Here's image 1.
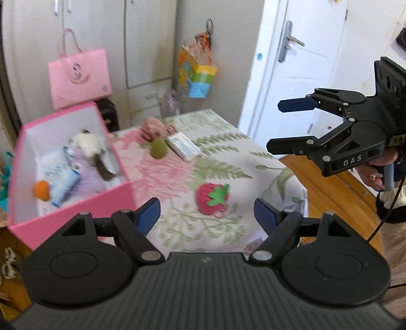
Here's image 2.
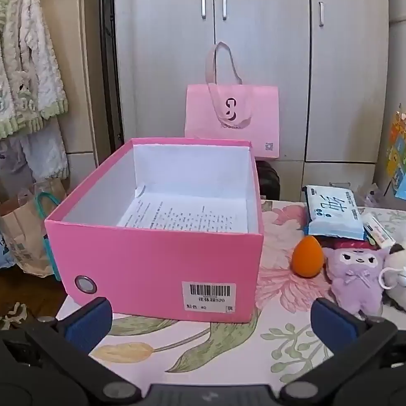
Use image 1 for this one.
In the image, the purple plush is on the left.
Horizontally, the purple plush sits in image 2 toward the right.
